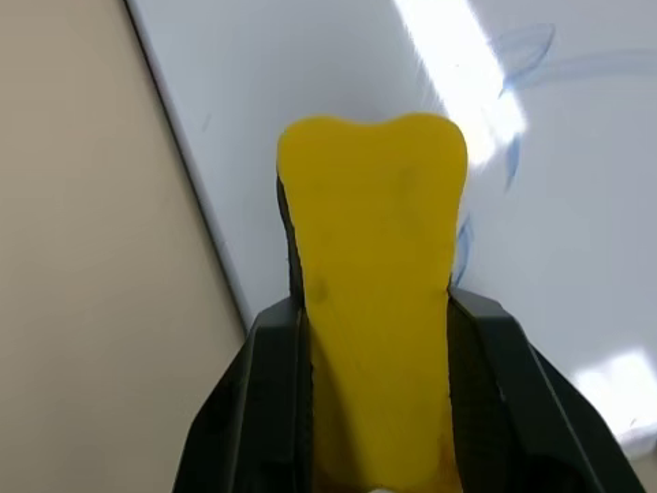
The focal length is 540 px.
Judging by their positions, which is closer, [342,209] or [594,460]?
[594,460]

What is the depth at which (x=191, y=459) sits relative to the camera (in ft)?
0.207

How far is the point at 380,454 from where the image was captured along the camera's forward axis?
0.086 meters

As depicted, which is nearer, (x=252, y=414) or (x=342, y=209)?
(x=252, y=414)

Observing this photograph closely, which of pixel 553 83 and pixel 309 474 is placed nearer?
pixel 309 474

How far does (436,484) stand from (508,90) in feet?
0.417

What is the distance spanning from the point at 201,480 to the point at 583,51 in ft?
0.553

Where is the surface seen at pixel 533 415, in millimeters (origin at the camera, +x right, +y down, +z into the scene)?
(25, 21, 65)

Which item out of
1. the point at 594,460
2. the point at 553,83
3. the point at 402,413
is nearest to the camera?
the point at 594,460

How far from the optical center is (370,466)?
0.280ft

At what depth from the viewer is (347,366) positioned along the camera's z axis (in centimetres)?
8.8

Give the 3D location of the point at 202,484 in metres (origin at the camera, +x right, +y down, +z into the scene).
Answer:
(-0.014, 0.027, 0.060)

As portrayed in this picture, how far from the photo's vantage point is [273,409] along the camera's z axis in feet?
0.218

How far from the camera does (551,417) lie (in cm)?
6.5

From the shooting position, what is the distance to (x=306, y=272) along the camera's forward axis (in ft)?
0.304

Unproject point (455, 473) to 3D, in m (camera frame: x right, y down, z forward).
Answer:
(0.020, 0.036, 0.085)

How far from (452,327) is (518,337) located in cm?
1.2

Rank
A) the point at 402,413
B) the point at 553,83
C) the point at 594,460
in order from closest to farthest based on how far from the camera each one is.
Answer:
the point at 594,460, the point at 402,413, the point at 553,83

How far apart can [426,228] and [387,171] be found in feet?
0.041

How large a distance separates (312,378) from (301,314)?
11mm

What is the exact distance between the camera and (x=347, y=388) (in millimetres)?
87

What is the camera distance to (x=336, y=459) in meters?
0.086

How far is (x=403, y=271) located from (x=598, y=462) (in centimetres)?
4.1
